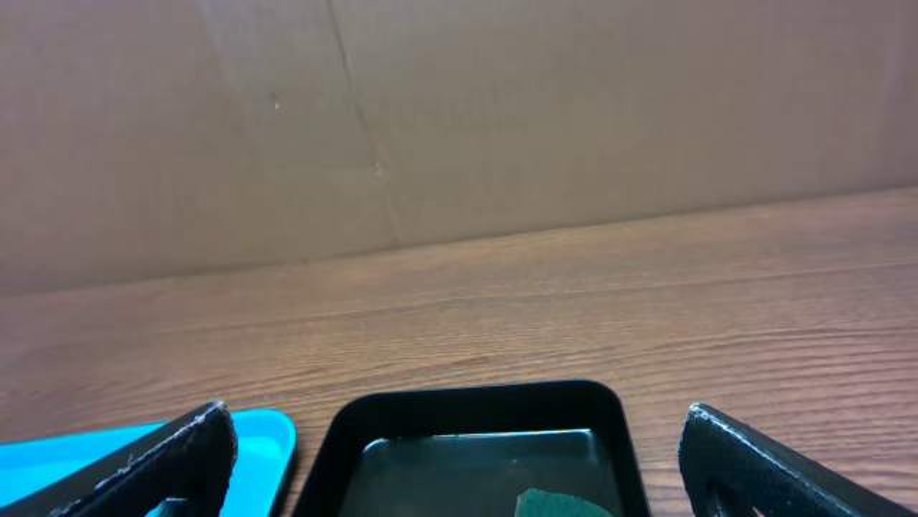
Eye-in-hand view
At what distance from the camera does the glossy black tray at pixel (438, 453) appear?

32.3 cm

Gripper-frame vertical error to the glossy black tray at pixel (438, 453)?

down by 18.7 cm

to reach the glossy black tray at pixel (438, 453) do the jaws go right?

no

